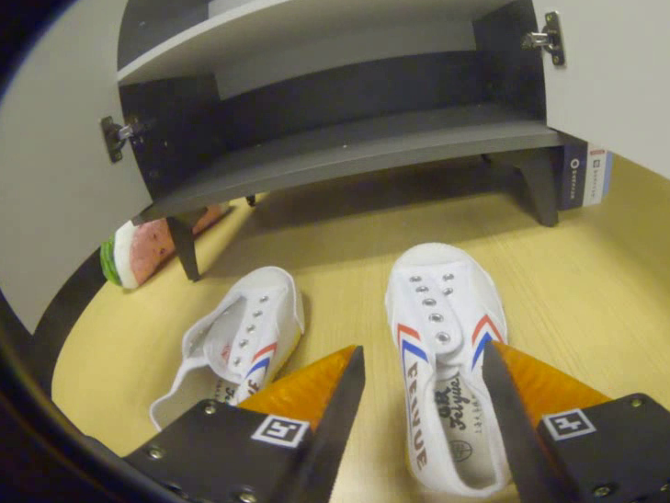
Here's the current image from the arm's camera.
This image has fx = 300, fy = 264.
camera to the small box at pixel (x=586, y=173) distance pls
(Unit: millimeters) 242 mm
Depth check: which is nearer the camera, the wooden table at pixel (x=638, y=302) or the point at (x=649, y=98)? the point at (x=649, y=98)
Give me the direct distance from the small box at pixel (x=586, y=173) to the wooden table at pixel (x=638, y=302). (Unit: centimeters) 19.5 cm
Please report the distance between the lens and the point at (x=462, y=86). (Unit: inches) 16.0 in
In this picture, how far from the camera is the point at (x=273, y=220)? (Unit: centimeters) 46.2 cm
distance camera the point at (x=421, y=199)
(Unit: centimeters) 39.0 cm
